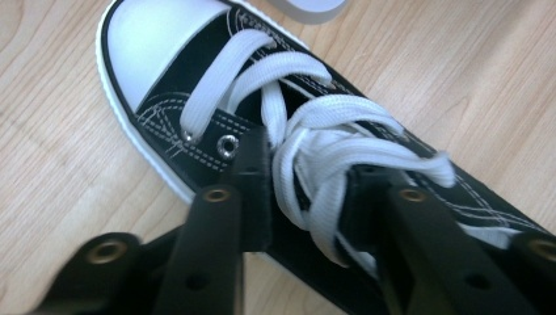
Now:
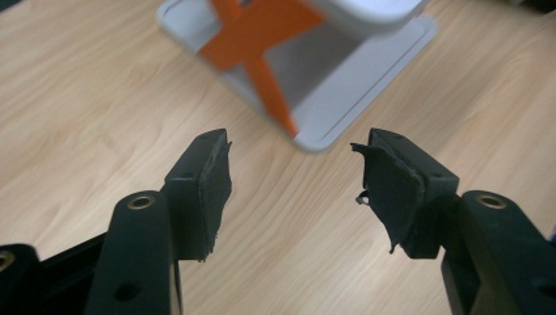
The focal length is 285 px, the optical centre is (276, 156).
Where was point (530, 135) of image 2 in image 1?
out of view
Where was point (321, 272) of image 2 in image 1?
hidden
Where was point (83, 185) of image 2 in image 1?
out of view
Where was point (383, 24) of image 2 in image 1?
out of view
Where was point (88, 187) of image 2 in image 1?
out of view
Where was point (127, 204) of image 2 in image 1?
on the gripper
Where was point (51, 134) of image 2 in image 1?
out of view
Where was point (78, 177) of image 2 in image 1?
out of view
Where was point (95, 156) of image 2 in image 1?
out of view
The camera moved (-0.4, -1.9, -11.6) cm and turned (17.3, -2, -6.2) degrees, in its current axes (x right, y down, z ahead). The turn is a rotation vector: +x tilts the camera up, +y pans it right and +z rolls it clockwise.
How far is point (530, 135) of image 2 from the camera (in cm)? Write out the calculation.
Same point in image 1: out of view, so can't triangulate
Estimated depth ≈ 31.3 cm
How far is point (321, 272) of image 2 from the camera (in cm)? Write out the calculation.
Same point in image 1: hidden, so can't triangulate
Estimated depth ≈ 25.1 cm
